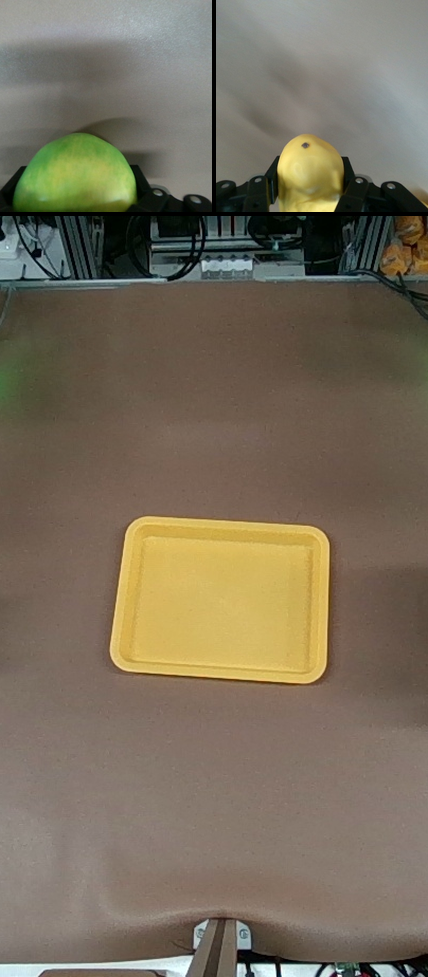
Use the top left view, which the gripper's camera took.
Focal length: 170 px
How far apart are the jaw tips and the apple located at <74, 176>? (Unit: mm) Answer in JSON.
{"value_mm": 71}
